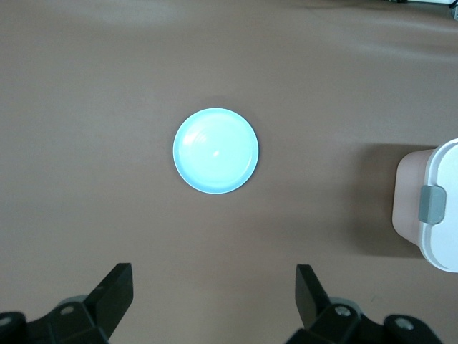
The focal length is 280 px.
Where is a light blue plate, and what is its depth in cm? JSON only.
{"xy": [215, 143], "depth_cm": 61.3}
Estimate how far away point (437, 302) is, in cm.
64.8
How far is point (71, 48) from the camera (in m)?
0.604
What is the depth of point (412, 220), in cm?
53.8
